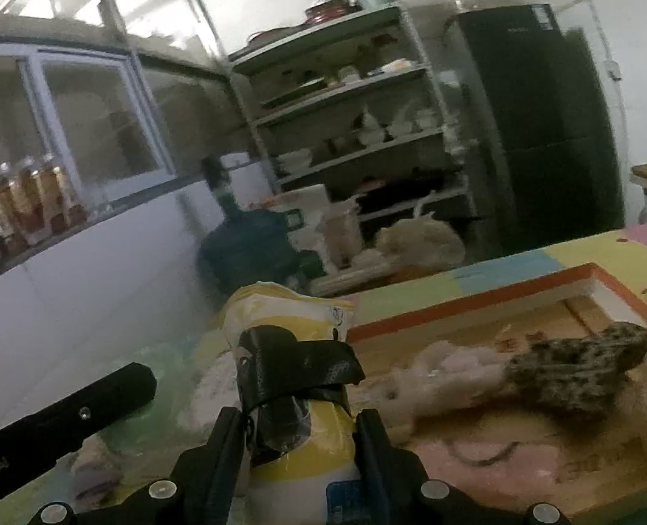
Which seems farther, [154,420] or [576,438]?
[576,438]

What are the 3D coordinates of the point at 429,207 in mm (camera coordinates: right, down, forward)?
(572, -307, 1973)

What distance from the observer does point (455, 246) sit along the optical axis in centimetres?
106.5

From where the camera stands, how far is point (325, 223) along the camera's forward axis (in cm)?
144.8

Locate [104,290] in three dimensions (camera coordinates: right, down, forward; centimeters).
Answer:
(-45.6, 4.5, 68.9)

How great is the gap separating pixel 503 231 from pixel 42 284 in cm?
208.3

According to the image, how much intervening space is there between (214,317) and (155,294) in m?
0.254

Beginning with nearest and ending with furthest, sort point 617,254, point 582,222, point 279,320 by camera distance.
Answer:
point 279,320 → point 617,254 → point 582,222

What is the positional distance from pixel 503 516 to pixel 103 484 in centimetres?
33.5

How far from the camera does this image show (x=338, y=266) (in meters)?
1.527

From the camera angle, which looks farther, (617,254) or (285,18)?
(285,18)

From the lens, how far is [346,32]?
1.847 meters

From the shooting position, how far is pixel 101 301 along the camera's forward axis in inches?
26.32

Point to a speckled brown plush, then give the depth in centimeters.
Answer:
(584, 372), 17.2 centimeters

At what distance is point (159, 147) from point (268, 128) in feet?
3.239

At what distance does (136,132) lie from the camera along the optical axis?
1.124 m

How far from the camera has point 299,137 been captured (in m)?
2.125

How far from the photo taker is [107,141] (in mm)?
968
